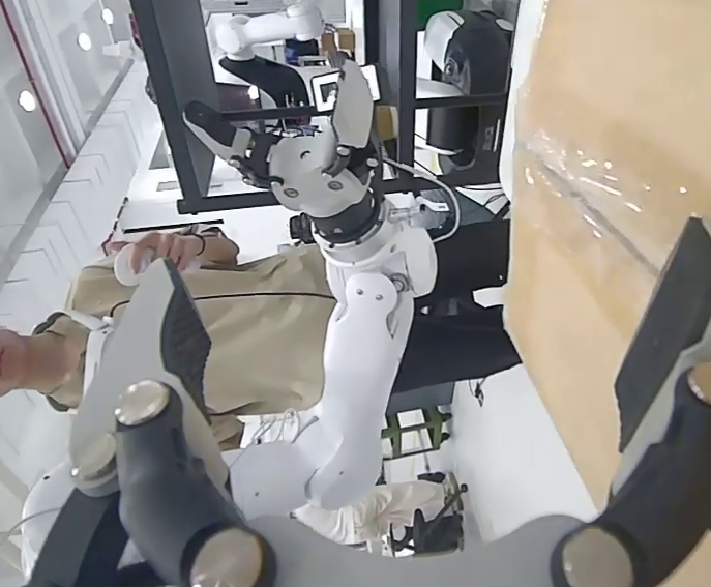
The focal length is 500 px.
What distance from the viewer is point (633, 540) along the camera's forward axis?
0.06 metres

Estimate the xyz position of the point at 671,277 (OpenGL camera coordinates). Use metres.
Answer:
(0.058, 0.001, -0.086)

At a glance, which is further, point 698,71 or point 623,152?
point 623,152

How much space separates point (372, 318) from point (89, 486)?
41.9 centimetres

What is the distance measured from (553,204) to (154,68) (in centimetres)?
61.4

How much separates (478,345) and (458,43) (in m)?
0.98

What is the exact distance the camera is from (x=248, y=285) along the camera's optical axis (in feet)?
3.23

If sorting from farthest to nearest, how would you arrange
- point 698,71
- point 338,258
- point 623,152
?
1. point 338,258
2. point 623,152
3. point 698,71

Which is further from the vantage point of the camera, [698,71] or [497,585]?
[698,71]

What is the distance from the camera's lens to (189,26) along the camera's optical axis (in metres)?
0.75

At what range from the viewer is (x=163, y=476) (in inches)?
3.10

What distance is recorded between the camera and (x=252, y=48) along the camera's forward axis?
1.55 metres

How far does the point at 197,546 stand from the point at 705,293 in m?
0.08

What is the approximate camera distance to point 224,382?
982mm

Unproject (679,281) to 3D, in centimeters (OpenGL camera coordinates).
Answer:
(5.8, 0.1, -8.4)

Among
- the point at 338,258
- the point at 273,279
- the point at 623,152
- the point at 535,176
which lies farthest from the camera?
the point at 273,279

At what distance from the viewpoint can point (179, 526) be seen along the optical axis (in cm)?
7.4

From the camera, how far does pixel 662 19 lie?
112 mm

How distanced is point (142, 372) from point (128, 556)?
27mm

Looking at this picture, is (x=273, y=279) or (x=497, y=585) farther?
(x=273, y=279)

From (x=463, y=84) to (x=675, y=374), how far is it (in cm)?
157.0

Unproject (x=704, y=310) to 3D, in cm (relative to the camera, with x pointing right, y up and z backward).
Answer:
(5.6, -0.4, -7.5)

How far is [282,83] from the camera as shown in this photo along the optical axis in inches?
63.06
